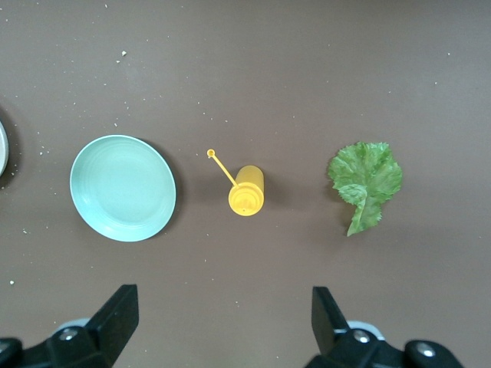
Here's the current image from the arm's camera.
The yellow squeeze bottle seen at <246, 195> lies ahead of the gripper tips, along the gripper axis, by 9.0 in.
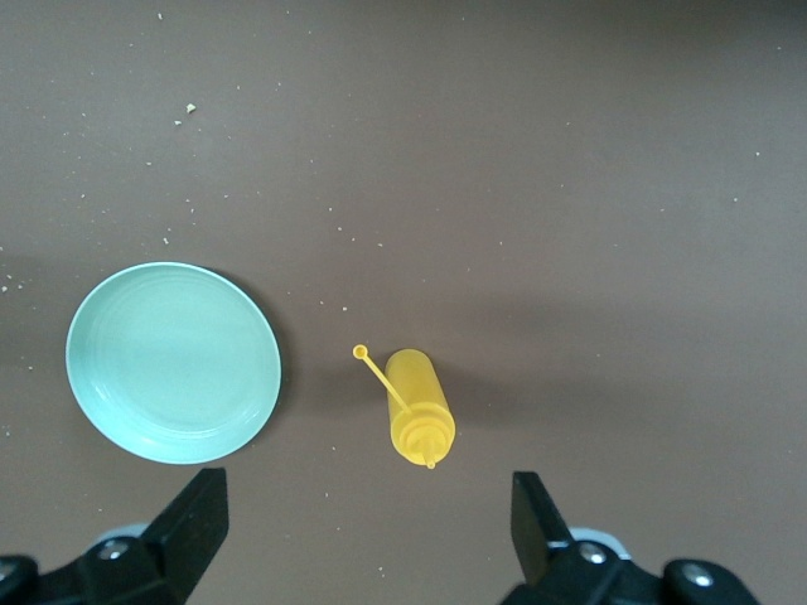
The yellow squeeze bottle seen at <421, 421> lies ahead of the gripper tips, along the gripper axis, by 6.9 in.
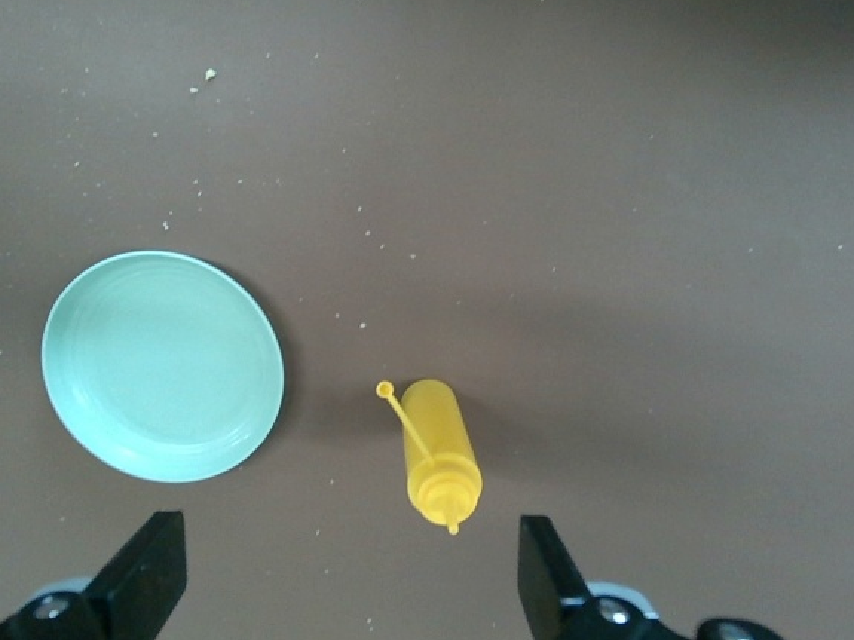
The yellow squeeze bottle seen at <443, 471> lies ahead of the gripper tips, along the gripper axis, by 7.2 in.
